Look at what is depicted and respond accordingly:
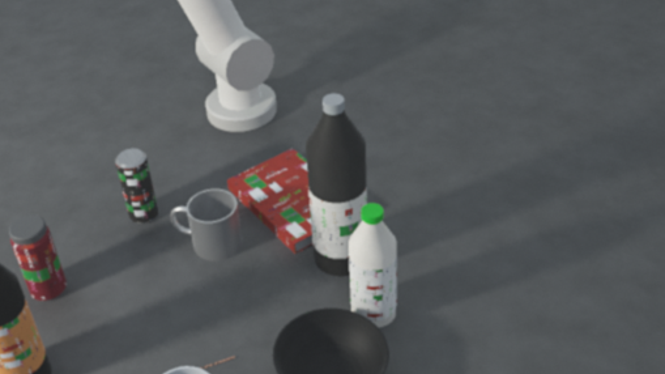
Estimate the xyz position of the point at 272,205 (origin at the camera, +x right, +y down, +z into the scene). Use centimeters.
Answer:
(-10.5, 3.3, 144.3)

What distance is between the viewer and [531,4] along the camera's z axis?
1.989 metres

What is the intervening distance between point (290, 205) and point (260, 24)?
0.697 m

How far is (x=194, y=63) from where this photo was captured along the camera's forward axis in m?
1.861

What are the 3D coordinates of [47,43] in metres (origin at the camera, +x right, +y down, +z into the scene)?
(-0.698, -0.351, 1.965)

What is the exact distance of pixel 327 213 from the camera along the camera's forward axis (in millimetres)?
1261

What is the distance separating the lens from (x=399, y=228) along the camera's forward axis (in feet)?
4.672

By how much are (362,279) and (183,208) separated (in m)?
0.346

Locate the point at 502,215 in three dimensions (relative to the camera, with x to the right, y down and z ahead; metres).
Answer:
(0.283, 0.046, 1.440)

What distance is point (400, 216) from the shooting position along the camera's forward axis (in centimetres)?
144.6

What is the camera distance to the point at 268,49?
1.580m

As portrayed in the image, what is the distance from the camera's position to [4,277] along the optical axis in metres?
1.069

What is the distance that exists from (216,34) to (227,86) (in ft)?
0.430

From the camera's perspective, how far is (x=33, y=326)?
114.0 cm

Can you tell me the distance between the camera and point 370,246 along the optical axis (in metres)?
1.166
